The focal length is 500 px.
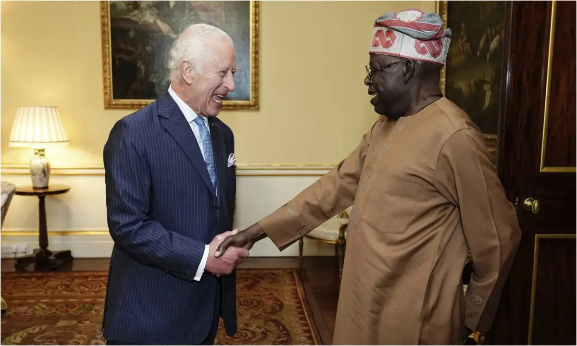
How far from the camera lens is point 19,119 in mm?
4766

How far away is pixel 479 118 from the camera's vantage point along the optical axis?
420cm

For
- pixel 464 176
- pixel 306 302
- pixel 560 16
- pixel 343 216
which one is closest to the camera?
pixel 464 176

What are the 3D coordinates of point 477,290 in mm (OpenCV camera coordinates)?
(642, 399, 1704)

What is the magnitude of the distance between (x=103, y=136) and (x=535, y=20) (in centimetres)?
420

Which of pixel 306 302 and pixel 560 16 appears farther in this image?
pixel 306 302

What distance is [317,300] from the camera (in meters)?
4.19

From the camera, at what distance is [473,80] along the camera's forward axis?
434 cm

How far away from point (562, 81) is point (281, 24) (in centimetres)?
320

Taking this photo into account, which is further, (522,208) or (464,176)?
(522,208)

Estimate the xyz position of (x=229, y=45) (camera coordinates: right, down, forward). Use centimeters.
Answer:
(-22, -48, 190)

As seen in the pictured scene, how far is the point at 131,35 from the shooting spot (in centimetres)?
513

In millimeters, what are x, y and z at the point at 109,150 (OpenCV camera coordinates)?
(-611, -78, 1713)

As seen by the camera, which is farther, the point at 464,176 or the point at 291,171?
the point at 291,171

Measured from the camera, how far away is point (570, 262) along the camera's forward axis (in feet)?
8.86

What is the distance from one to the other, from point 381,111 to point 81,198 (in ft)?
14.5

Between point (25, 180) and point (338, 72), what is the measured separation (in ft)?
11.4

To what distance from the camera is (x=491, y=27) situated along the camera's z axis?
4066 mm

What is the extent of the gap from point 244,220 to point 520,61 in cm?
349

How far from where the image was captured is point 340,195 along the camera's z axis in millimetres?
2020

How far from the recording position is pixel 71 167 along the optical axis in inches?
206

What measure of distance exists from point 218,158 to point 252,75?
3371mm

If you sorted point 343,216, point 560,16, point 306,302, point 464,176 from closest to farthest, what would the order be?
point 464,176
point 560,16
point 306,302
point 343,216
